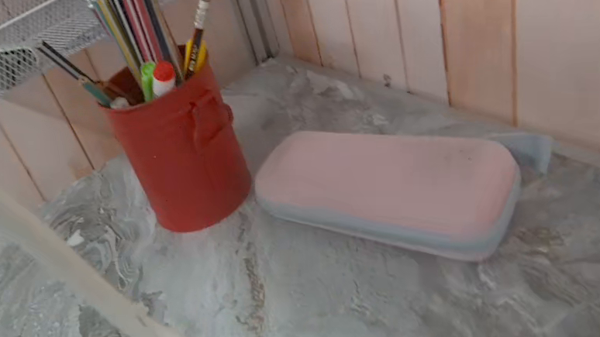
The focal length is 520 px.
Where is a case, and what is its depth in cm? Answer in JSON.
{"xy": [391, 190], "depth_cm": 33.2}
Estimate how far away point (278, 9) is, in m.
0.649
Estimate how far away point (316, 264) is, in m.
0.356
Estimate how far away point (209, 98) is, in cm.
39.1
